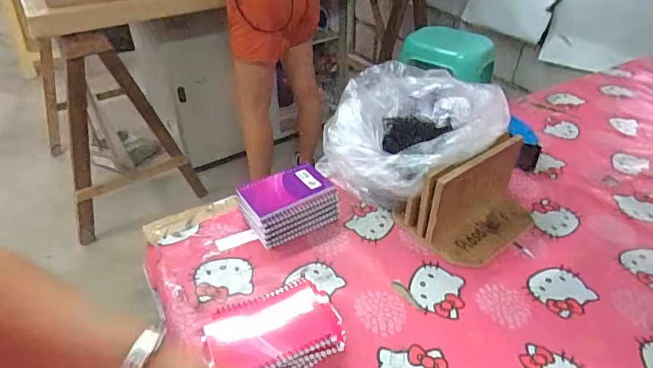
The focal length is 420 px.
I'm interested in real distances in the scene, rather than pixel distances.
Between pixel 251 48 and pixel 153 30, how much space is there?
0.610 metres

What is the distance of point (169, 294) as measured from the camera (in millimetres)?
563

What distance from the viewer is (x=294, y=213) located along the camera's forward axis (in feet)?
2.056

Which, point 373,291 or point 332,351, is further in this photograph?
point 373,291

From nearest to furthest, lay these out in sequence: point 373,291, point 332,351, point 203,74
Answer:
1. point 332,351
2. point 373,291
3. point 203,74

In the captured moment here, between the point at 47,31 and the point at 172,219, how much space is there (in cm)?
89.1

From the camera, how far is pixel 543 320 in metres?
0.534

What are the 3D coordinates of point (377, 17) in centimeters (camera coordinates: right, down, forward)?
(29.7, -96.9, 245.4)

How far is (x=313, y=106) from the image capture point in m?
1.979

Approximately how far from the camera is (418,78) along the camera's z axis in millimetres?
748

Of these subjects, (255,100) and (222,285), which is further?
(255,100)

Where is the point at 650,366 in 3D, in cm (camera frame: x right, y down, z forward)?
(37.2, 21.0, 48.4)

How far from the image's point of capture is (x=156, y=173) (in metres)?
1.627

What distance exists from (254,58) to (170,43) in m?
0.571

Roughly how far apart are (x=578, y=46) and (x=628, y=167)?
42.54 inches

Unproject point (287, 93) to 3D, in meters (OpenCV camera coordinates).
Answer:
(-0.181, -0.419, 1.946)

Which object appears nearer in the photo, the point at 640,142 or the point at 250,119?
the point at 640,142

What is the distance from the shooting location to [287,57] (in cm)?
178.6

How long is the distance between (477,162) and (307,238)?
0.890ft

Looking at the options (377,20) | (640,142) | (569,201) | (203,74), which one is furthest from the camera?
(377,20)

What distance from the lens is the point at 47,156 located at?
2.078 metres

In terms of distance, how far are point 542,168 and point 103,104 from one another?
2.064 m

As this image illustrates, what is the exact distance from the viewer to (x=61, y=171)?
2069 mm
